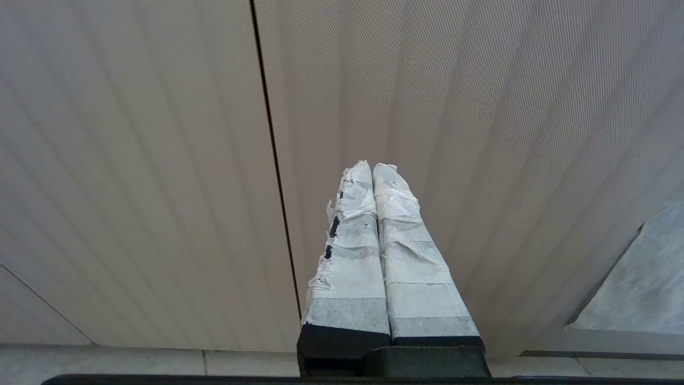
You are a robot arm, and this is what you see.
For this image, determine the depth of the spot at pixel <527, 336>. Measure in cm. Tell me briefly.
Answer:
Roughly 59.9cm.
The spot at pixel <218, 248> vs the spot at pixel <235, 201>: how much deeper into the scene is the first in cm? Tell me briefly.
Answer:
Close to 5.6cm.
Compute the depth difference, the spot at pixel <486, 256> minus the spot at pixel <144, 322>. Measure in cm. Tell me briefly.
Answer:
Something like -12.7cm.
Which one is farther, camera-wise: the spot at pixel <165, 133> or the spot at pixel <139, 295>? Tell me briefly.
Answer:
The spot at pixel <139, 295>, by depth.
